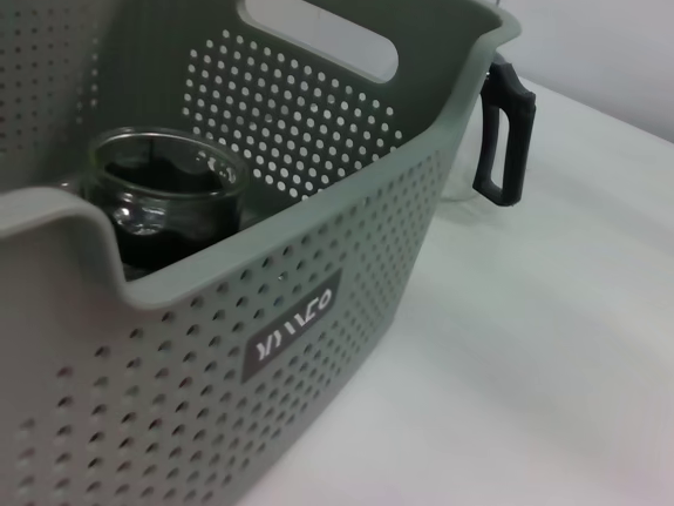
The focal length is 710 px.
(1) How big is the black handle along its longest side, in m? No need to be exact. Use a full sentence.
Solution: A ruler laid along the black handle would read about 0.11 meters.
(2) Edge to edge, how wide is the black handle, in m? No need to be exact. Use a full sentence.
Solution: The real width of the black handle is roughly 0.04 meters.
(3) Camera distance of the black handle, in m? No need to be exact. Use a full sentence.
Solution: Along the camera's viewing axis, the black handle is 0.54 meters out.
